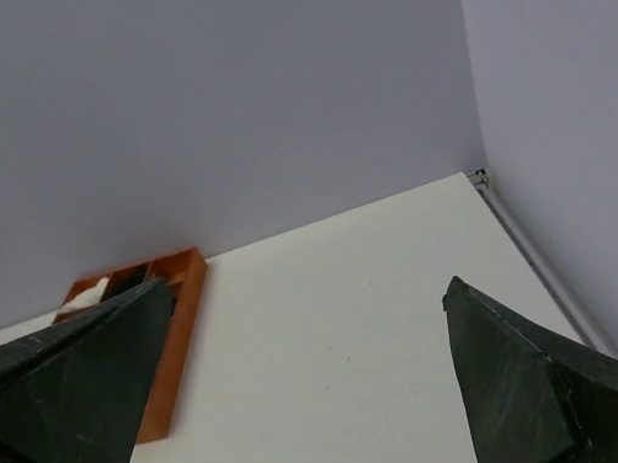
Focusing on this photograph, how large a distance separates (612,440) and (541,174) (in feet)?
1.948

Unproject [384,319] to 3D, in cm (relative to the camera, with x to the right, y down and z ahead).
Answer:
(10.3, 11.9, 65.2)

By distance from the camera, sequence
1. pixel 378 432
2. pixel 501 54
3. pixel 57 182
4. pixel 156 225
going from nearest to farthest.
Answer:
pixel 378 432
pixel 501 54
pixel 57 182
pixel 156 225

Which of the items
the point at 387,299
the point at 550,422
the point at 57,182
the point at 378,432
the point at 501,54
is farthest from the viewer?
the point at 57,182

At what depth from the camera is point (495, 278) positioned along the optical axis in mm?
639

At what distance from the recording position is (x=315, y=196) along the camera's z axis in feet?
2.831

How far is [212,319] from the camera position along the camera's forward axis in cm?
77.4

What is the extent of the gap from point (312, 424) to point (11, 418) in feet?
1.754

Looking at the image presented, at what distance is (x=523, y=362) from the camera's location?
9.0 cm

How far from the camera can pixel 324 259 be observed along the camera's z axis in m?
0.791

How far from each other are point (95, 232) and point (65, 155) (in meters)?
0.154

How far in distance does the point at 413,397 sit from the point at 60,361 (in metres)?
0.518

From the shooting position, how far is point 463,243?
709 mm

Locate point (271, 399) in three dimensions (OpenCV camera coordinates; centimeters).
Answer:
(-4.8, 21.5, 61.8)

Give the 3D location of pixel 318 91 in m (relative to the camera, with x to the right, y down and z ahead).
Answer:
(0.015, -0.216, 0.750)

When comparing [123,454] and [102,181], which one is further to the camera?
[102,181]

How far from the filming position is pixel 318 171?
2.735 ft

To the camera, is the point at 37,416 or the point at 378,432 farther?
the point at 378,432

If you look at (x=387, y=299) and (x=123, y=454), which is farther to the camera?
(x=387, y=299)

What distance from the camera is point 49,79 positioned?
0.700 meters

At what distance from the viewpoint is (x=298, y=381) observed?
0.625 m

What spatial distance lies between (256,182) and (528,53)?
1.542 feet

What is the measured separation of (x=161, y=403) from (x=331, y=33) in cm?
56.5
